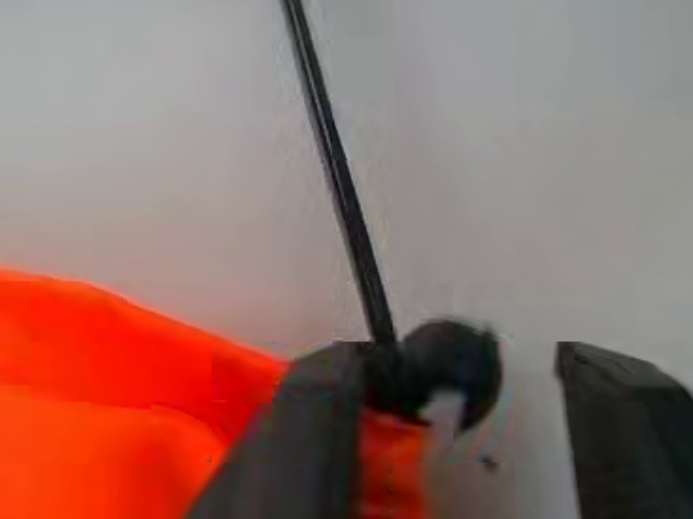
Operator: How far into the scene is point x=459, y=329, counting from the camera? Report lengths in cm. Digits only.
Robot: 10.5
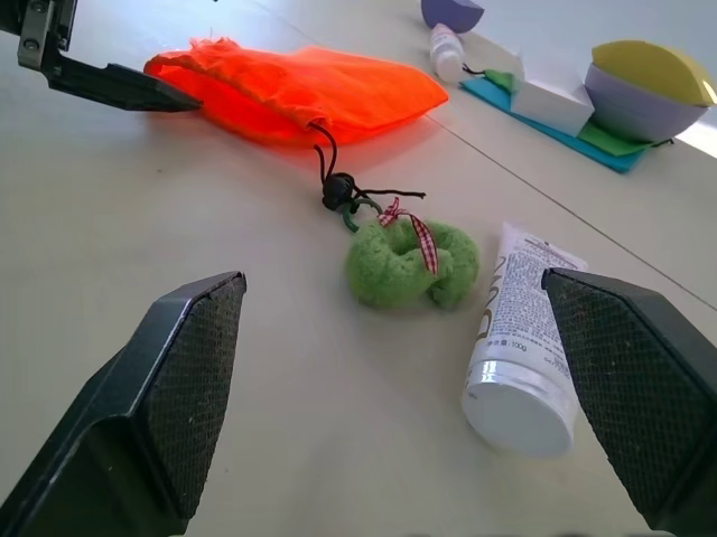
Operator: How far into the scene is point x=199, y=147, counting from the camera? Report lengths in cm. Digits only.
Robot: 26.7
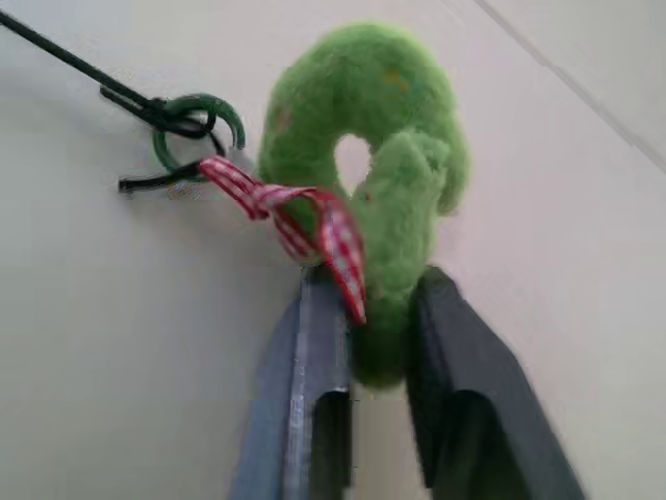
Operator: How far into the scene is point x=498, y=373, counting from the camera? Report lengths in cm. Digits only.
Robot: 6.1
